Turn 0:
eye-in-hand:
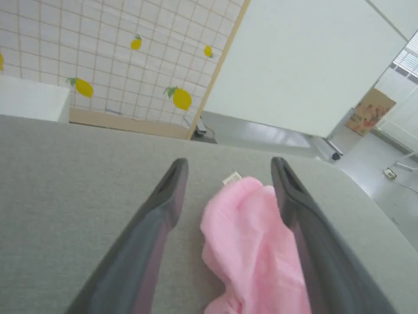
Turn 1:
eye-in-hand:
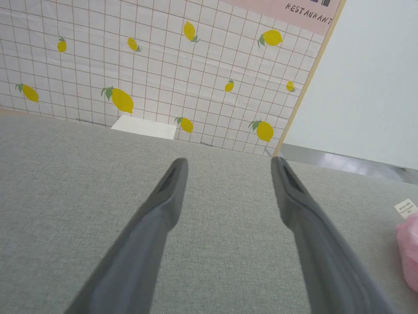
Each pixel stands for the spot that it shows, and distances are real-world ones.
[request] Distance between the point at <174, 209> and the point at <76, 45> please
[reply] 85.2 cm
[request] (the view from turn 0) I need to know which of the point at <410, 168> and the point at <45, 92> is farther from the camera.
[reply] the point at <410, 168>
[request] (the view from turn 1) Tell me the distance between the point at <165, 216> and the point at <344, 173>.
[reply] 46.6 cm
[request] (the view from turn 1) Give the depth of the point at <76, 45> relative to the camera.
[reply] 70.8 cm
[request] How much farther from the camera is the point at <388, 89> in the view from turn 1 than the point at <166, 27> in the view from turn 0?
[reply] 33.1 cm
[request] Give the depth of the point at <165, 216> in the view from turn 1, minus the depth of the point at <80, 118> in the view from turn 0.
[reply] -70.7 cm
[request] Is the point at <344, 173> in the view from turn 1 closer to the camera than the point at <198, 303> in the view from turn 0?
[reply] no
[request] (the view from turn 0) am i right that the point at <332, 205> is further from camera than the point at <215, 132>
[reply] no
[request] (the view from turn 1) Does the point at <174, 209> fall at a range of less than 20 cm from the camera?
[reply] yes
